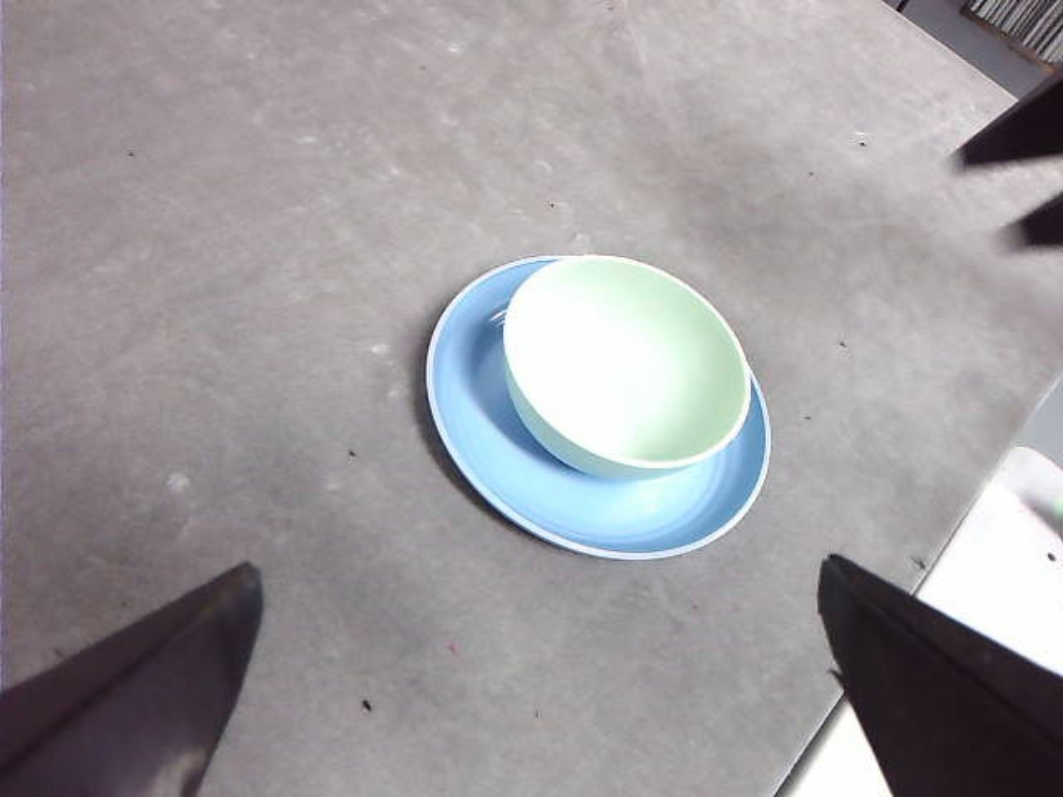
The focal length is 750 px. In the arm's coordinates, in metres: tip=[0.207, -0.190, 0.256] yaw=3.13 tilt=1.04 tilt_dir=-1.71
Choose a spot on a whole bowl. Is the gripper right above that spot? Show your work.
Whole bowl: at (625, 369)
Going straight down, the gripper lands: below the picture
Offset right in the picture ≈ 0.101 m
Offset up in the picture ≈ 0.253 m
Picture right, in the arm's axes = (cos(yaw), sin(yaw)) = (cos(3.13), sin(3.13)) = (-1.000, 0.012)
Picture up, in the arm's axes = (-sin(yaw), cos(yaw)) = (-0.012, -1.000)
Move = offset right × picture right + offset up × picture up = 0.101 × (-1.000, 0.012) + 0.253 × (-0.012, -1.000) = (-0.104, -0.252) m
Target = tip + move = (0.207, -0.190) + (-0.104, -0.252) = (0.103, -0.442) m
Distance to move = √((-0.104)² + (-0.252)²) = 0.273 m
Lined up (within 0.02 m)? 0.273 ≥ 0.02, so no
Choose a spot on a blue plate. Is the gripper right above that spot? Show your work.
Blue plate: at (618, 518)
Going straight down, the gripper lands: below the picture
Offset right in the picture ≈ 0.089 m
Offset up in the picture ≈ 0.146 m
Picture right, in the arm's axes = (cos(yaw), sin(yaw)) = (cos(3.13), sin(3.13)) = (-1.000, 0.012)
Picture up, in the arm's axes = (-sin(yaw), cos(yaw)) = (-0.012, -1.000)
Move = offset right × picture right + offset up × picture up = 0.089 × (-1.000, 0.012) + 0.146 × (-0.012, -1.000) = (-0.091, -0.145) m
Target = tip + move = (0.207, -0.190) + (-0.091, -0.145) = (0.116, -0.335) m
Distance to move = √((-0.091)² + (-0.145)²) = 0.171 m
Lined up (within 0.02 m)? 0.171 ≥ 0.02, so no
